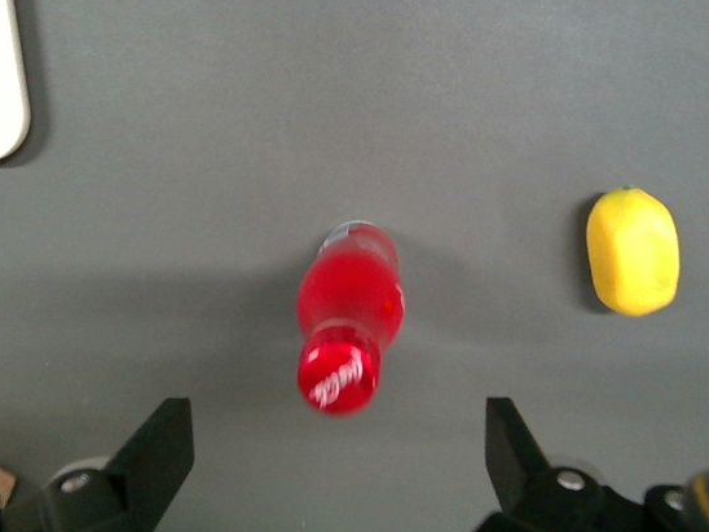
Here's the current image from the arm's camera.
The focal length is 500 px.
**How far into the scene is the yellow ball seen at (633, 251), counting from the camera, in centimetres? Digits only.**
29.7

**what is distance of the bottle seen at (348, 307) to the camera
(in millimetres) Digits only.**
195

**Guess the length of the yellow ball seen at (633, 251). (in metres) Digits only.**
0.081

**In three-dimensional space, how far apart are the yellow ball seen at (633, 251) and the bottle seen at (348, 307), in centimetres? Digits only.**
19.6

